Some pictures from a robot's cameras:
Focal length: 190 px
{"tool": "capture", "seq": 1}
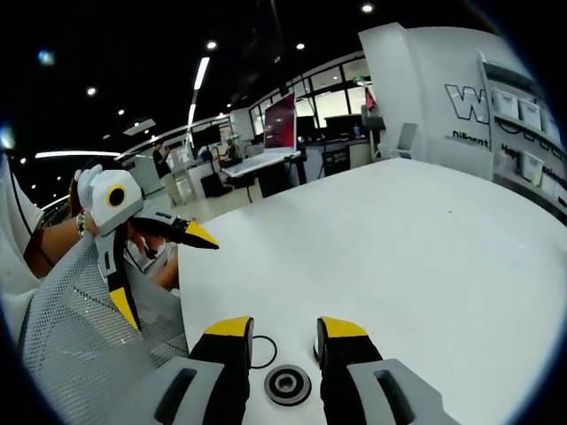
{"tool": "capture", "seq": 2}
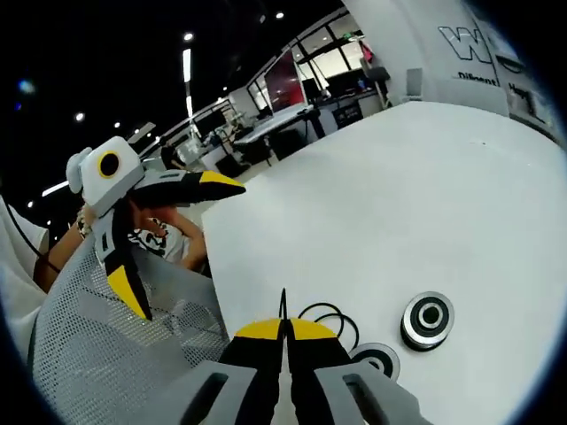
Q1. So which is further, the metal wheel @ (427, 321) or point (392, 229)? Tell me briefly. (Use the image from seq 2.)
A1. Probably point (392, 229).

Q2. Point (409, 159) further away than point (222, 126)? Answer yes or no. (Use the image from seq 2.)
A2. No.

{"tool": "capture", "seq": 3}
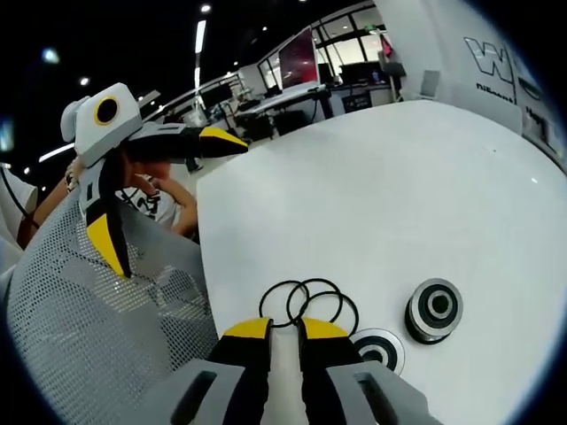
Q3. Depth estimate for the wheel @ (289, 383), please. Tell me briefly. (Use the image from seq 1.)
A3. 12.4 cm from the camera.

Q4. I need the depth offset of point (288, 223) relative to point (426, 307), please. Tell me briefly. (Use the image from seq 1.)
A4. Around 26.2 cm deeper.

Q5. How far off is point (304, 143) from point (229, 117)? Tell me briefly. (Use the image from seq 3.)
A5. Around 370.8 cm.

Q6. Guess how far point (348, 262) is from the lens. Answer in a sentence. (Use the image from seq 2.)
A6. Its depth is about 18.4 cm.

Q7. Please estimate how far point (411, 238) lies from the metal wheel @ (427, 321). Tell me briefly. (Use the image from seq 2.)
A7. Estimated: 9.9 cm.

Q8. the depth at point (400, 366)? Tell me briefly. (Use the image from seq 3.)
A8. Roughly 6.9 cm from the viewpoint.

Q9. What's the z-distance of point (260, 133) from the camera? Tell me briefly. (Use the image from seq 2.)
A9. Estimated at 54.1 cm.

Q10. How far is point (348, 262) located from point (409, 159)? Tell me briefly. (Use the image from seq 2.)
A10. About 24.9 cm apart.

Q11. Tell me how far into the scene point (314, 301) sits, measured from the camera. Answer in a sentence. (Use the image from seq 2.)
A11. The camera is 16.6 cm from point (314, 301).

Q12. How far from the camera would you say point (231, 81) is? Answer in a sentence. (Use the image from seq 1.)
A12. I'd say 312.3 cm.

